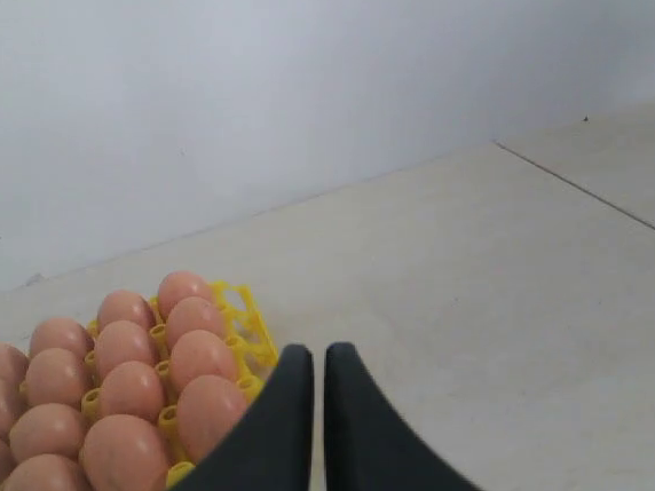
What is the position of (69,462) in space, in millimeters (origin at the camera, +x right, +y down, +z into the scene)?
(-139, 117, 308)

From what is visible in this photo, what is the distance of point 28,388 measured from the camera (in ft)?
1.22

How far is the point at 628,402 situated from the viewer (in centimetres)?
33.8

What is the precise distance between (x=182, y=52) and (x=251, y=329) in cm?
32.5

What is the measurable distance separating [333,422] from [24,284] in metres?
0.67

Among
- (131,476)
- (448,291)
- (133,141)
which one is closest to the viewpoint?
(131,476)

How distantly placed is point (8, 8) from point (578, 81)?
64.6cm

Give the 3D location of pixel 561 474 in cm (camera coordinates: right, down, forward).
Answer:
(12.5, 12.2, 30.8)

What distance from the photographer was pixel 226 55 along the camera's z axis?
0.60 metres

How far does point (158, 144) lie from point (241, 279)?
0.19 meters

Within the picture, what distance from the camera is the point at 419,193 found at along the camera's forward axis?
0.64 metres

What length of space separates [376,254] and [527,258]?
0.447 feet

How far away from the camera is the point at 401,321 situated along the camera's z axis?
445 millimetres

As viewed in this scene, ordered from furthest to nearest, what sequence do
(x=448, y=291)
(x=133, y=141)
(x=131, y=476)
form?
1. (x=133, y=141)
2. (x=448, y=291)
3. (x=131, y=476)

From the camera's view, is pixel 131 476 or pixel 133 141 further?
pixel 133 141

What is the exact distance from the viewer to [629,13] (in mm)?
688

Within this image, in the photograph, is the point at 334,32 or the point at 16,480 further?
the point at 334,32

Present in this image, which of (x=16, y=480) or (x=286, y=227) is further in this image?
(x=286, y=227)

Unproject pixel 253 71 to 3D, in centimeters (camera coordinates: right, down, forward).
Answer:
(-8.1, -19.1, 61.6)

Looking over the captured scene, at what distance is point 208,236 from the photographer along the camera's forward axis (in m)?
0.66

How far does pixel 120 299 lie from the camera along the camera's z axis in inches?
16.47

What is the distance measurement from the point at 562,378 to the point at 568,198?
24.9 cm

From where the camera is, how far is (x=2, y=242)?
62.6 cm
